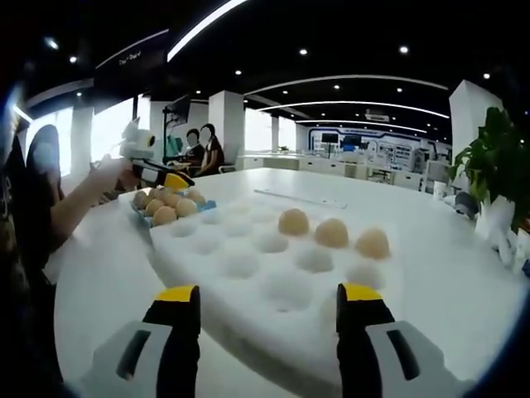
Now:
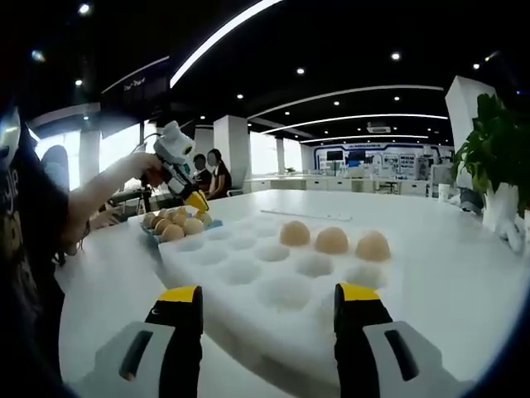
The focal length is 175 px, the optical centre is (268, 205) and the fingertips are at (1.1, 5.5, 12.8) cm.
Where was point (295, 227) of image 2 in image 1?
[294, 216]
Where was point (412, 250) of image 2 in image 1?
[410, 249]
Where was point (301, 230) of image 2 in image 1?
[301, 219]
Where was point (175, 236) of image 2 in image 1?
[167, 219]
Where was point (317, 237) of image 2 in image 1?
[317, 228]
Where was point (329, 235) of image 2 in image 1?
[329, 227]
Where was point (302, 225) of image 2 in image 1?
[302, 214]
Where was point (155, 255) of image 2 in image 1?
[146, 239]
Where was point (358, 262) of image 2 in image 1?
[358, 258]
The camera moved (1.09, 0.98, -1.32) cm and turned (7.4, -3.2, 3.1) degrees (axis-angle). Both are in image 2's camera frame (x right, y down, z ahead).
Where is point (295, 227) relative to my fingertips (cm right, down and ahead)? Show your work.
Match in image 1: (294, 216)
Lens distortion: small
Corrected for the turn = (294, 216) rotated by (-7.4, 3.2, -3.1) degrees = (306, 237)
Parallax in x = 306 - 295 = 11 px
Pixels from centre = 306 - 268 = 38 px
Depth = (focal length * move right - pixels from centre * move ahead) / parallax = (175 * 1.09 - 38 * (-1.32)) / 11 = (190.75 - (-50.16)) / 11 = 240.91 / 11 = 21.9 cm
Right of the camera = (x - centre x) * depth / focal length = (295 - 268) * 21.9 / 175 = 3.4 cm
Down from the camera = (y - centre y) * depth / focal length = (227 - 205) * 21.9 / 175 = 2.8 cm
Offset = (right, down, depth) - fingertips = (3.4, 2.8, 21.9) - (1.1, 5.5, 12.8) = (2.3, -2.7, 9.1) cm
Is that point where the fingertips would close? no
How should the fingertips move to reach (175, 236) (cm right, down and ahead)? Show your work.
Match in image 1: (167, 219)
Lens distortion: too large to triangulate
Depth by eye ~ 25.0 cm
Right of the camera ~ -15.0 cm
Down from the camera ~ 5.0 cm
Offset = (right, down, depth) - fingertips = (-15.0, 5.0, 25.0) - (1.1, 5.5, 12.8) = (-16.1, -0.5, 12.2) cm
Is that point where the fingertips would close? no
